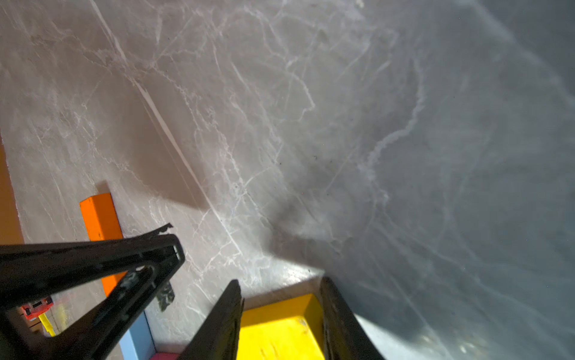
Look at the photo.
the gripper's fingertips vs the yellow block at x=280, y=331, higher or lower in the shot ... higher
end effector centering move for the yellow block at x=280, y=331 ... 1mm to the left; 15mm down
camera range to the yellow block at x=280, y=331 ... 94mm
